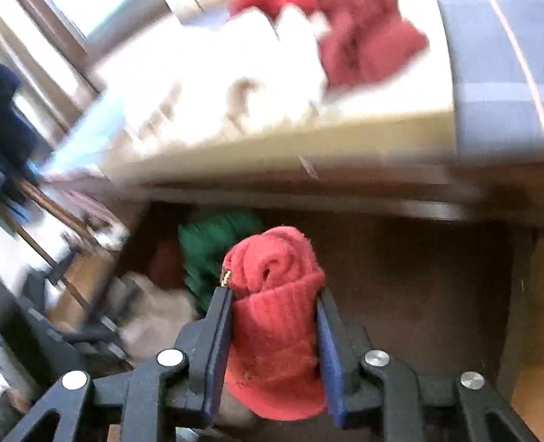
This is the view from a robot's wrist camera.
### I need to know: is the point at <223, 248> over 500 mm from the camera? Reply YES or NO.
NO

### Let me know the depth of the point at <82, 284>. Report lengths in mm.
About 1552 mm

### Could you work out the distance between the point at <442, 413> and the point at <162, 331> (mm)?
About 354 mm

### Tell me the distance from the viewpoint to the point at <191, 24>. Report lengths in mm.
About 772 mm

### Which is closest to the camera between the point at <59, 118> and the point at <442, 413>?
The point at <442, 413>

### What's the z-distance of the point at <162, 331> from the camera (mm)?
About 358 mm

